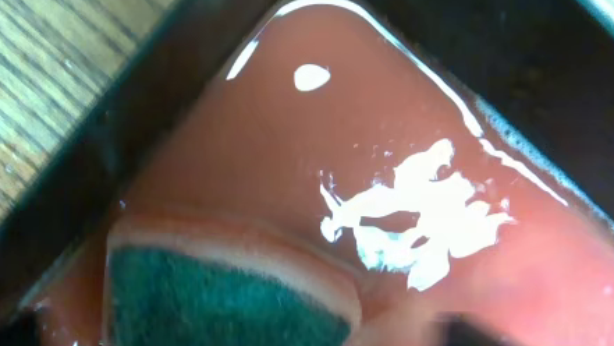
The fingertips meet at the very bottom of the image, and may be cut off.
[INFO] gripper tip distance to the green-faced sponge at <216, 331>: 0.5 centimetres
